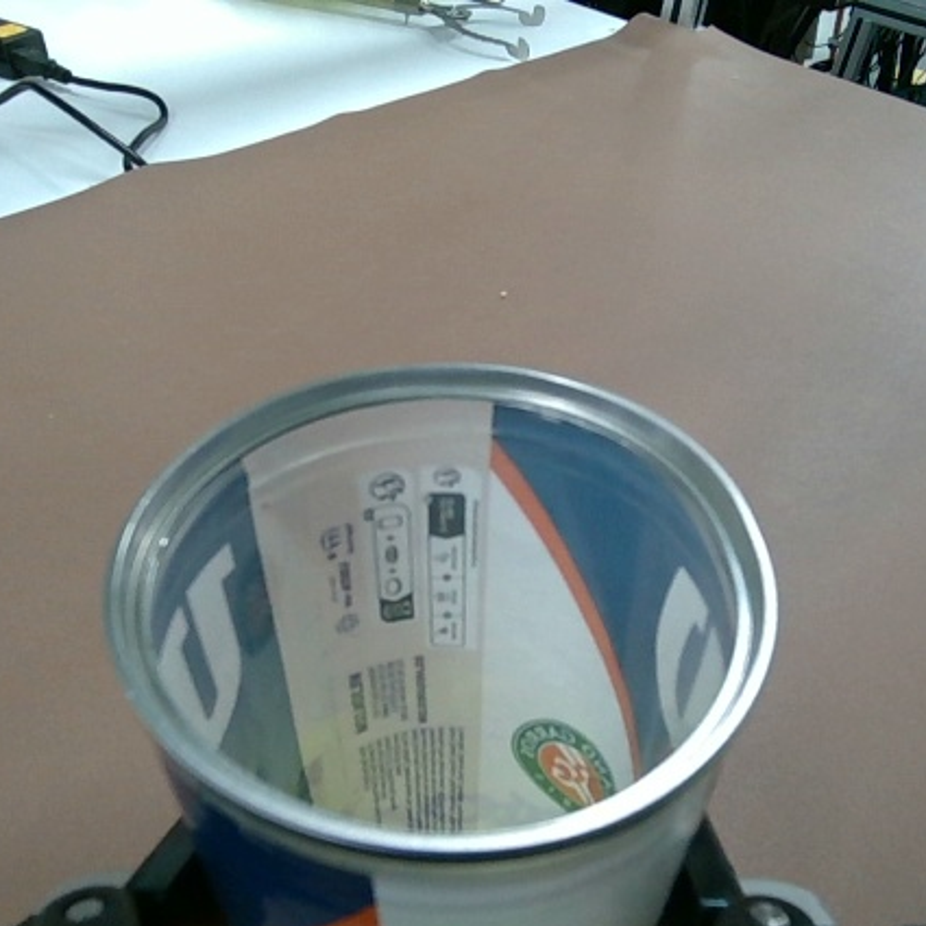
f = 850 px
In the gripper's camera frame: up or down to point at the open tennis ball can at [447, 656]?
=> up
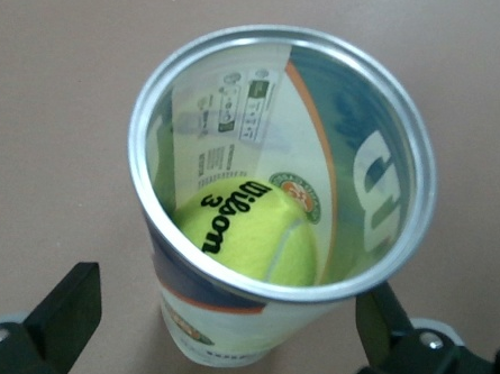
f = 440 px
In the gripper's camera frame: up or down to point at the yellow-green tennis ball?
=> up
